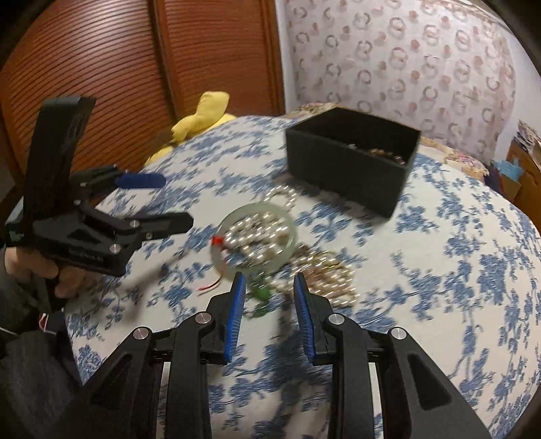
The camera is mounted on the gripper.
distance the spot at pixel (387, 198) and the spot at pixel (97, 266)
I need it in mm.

226

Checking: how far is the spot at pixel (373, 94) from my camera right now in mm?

1494

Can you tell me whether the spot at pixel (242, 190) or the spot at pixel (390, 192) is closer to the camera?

spot at pixel (390, 192)

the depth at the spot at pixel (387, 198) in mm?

162

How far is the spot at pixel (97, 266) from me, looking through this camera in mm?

93

